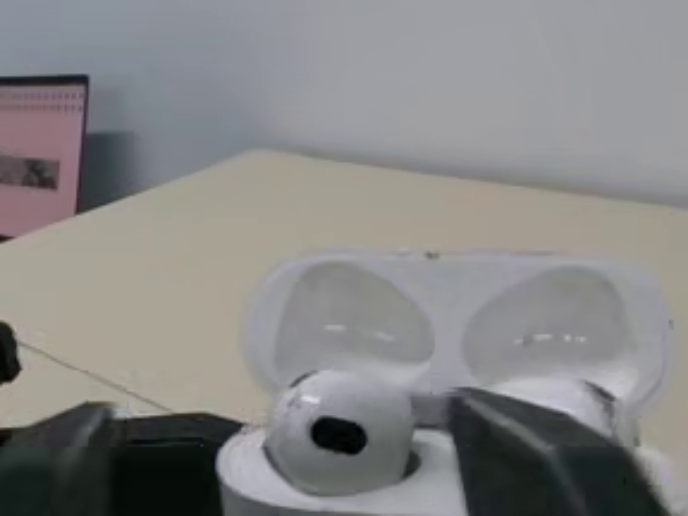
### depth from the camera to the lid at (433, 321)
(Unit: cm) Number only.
12.2

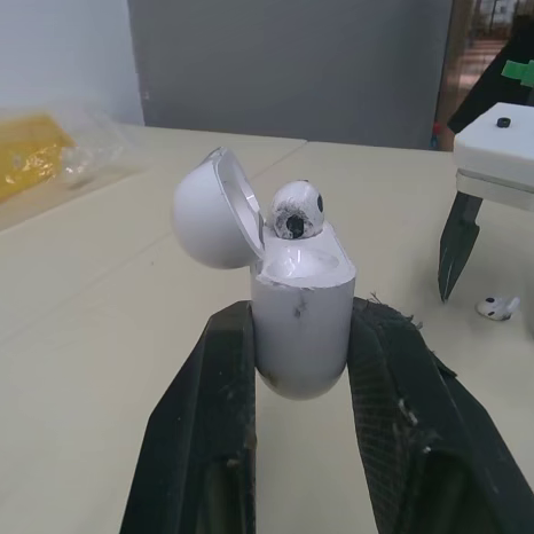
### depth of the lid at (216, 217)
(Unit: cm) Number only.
8.0

